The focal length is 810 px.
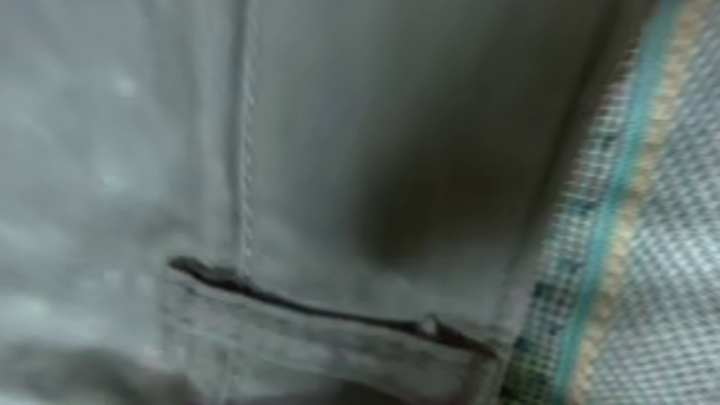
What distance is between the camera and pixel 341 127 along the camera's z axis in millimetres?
143

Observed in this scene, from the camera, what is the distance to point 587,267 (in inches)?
5.39

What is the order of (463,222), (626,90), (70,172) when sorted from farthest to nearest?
1. (70,172)
2. (463,222)
3. (626,90)

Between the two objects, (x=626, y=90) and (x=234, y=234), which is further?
(x=234, y=234)

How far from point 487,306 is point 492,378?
1.4cm

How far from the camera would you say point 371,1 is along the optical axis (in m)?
0.131

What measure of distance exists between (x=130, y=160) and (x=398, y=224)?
5.7 centimetres

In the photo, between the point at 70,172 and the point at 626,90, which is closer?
the point at 626,90

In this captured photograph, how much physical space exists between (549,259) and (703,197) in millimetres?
25

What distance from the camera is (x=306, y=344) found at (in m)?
0.167

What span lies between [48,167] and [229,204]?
44 millimetres

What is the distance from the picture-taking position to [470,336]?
152mm

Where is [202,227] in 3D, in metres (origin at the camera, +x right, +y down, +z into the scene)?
(-0.033, 0.005, 0.163)

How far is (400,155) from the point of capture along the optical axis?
5.61 inches

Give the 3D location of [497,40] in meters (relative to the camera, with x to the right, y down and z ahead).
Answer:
(0.021, -0.025, 0.129)

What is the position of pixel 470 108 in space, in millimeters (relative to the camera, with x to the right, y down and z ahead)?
(18, -15, 135)

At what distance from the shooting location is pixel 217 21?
0.461ft

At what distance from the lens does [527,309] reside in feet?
0.475

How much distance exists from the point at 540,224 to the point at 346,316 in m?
0.044

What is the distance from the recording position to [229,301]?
169 mm

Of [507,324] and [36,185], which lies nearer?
[507,324]

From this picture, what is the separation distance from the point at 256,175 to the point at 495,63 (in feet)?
0.161

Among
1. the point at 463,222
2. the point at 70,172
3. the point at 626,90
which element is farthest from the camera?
the point at 70,172
